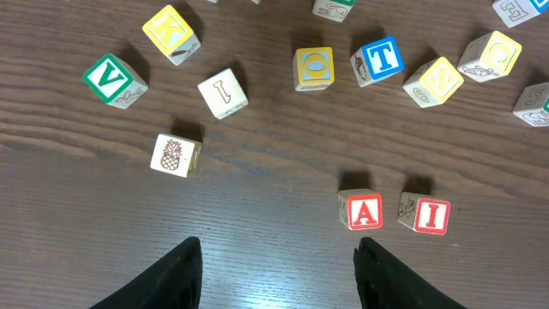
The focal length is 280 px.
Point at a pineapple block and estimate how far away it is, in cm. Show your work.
Position in the image: (174, 160)
Endpoints: (170, 174), (180, 137)
Size in pixels = √((180 - 170)² + (174 - 137)²) = 38 px
True size ≈ 3.1 cm
Depth = focal length · true size / size in pixels = 280 · 3.1 / 38 = 22.8 cm
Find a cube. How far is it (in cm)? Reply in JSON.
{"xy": [111, 77], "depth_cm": 21.9}
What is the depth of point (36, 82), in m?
0.245
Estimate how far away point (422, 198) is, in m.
0.239
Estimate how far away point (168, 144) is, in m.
0.224
